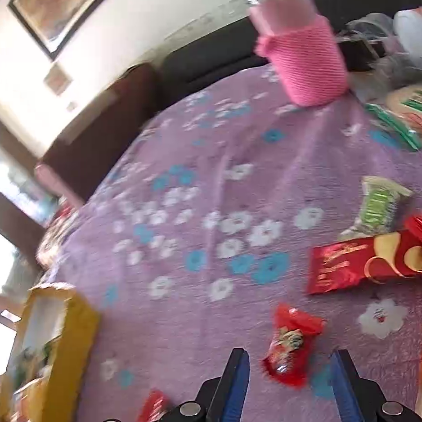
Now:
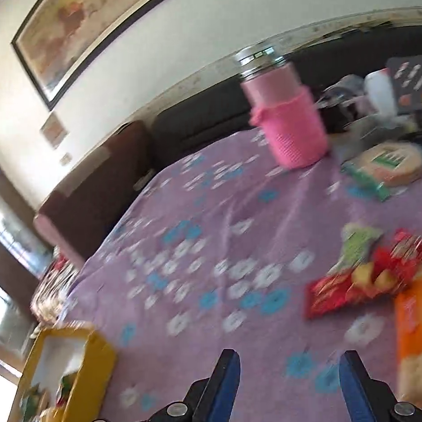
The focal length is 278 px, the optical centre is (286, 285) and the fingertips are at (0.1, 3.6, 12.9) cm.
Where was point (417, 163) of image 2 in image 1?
out of view
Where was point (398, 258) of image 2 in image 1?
out of view
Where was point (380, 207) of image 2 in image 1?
[410, 158]
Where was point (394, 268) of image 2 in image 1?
out of view
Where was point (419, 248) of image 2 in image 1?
out of view
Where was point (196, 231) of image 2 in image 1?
[189, 177]
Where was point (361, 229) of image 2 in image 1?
[385, 184]
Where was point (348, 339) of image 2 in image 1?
[359, 330]
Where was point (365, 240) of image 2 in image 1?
[391, 200]
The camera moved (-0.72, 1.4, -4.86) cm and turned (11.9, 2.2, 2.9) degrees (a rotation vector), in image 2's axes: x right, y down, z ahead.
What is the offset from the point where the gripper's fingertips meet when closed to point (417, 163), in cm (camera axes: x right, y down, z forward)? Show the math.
In image 1: out of view, so can't triangulate
Estimated depth ~ 25.2 cm
Right of the camera ~ 14.0 cm
Down from the camera ~ -12.9 cm
Offset = (right, down, depth) - fingertips = (14.0, -12.9, 25.2) - (0.1, 3.6, 12.9) = (13.9, -16.5, 12.3) cm
Would closing now pinch that exact spot? no
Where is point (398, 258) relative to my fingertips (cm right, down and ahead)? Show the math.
In image 1: out of view, so can't triangulate
Estimated depth ~ 16.9 cm
Right of the camera ~ 7.3 cm
Down from the camera ~ -1.8 cm
Offset = (right, down, depth) - fingertips = (7.3, -1.8, 16.9) - (0.1, 3.6, 12.9) = (7.2, -5.4, 4.0) cm
Would closing now pinch that exact spot? no
